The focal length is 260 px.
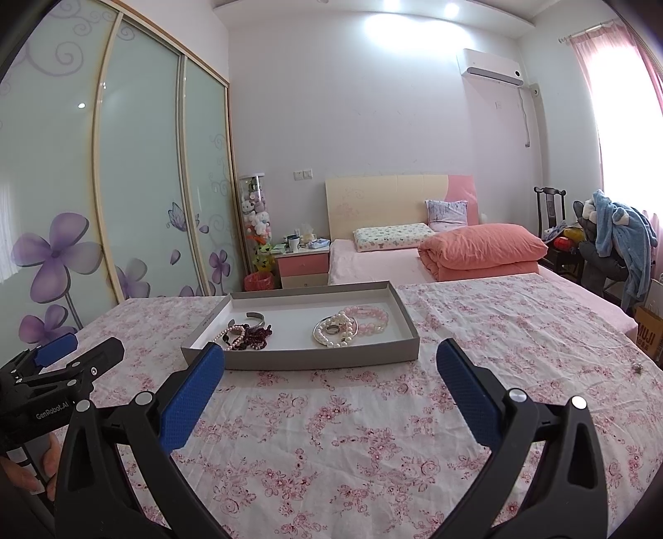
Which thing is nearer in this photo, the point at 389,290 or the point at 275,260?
the point at 389,290

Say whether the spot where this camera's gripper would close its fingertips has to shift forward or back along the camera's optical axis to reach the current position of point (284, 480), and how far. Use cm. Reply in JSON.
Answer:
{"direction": "forward", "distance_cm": 2.8}

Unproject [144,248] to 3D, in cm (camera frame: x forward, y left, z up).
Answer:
(110.9, 100.5, 11.4)

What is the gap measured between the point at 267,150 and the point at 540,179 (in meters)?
3.10

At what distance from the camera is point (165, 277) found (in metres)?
1.28

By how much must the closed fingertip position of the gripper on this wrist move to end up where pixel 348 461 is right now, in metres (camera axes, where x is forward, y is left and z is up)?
(0.045, -0.014, -0.128)

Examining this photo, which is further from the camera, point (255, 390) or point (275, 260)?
point (275, 260)

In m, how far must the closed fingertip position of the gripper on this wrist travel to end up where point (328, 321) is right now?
0.27

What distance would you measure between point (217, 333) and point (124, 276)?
96.8 centimetres

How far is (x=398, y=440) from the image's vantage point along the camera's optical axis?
18.9 centimetres

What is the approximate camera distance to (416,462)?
162mm

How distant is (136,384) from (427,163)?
2.57m

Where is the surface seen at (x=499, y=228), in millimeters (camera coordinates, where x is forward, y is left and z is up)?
(1220, -960, 232)

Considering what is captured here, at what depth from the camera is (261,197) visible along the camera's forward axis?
218.3 centimetres

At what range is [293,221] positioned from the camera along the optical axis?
2404 mm

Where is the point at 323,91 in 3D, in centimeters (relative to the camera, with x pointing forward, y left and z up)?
(201.5, 7.9, 169.6)

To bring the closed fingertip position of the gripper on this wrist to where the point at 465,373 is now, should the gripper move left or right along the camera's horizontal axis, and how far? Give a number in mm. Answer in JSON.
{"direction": "right", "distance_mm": 48}

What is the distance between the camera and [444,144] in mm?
2120

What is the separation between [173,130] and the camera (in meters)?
1.29

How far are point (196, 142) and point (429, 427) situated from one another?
209.4cm

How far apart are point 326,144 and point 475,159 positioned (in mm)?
1516

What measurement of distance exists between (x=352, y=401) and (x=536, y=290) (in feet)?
1.52

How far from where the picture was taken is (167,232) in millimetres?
1319

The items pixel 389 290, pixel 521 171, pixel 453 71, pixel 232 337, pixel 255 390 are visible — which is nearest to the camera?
pixel 255 390

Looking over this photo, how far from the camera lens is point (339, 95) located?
2.03m

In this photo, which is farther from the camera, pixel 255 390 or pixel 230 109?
pixel 230 109

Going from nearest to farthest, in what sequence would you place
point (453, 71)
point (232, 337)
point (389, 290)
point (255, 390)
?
point (255, 390), point (232, 337), point (389, 290), point (453, 71)
